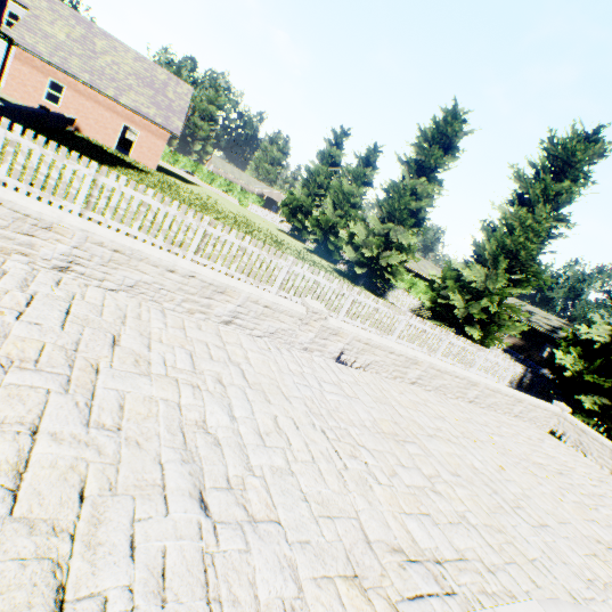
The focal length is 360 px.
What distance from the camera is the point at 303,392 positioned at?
560 centimetres

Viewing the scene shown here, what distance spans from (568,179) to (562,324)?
30.9 metres

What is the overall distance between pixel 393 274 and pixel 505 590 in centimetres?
2318

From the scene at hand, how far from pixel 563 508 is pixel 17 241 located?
31.9 ft

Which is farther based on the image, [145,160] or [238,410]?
[145,160]

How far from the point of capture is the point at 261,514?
3.05 meters

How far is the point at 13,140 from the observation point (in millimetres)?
7032

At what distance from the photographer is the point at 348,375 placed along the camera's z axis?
7.35 metres

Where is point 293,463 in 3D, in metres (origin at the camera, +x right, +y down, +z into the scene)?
(-0.13, 1.68, 3.89)

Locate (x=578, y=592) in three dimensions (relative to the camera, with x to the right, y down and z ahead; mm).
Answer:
(3281, 3444, 4319)

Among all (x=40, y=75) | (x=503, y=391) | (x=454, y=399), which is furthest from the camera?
(x=40, y=75)

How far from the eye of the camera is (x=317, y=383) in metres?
6.19

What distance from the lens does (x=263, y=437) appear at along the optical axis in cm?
406

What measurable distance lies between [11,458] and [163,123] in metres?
32.2

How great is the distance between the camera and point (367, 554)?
127 inches

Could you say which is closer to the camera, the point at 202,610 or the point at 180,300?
the point at 202,610

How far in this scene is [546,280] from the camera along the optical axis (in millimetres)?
17000

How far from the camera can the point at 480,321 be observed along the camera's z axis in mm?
18974

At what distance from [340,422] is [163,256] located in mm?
3618

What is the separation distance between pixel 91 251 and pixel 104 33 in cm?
3442

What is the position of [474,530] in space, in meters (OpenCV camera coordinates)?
(2.08, 2.76, 4.43)

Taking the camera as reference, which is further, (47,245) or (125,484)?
(47,245)

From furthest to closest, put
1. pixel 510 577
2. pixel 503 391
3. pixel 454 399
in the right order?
pixel 503 391 → pixel 454 399 → pixel 510 577
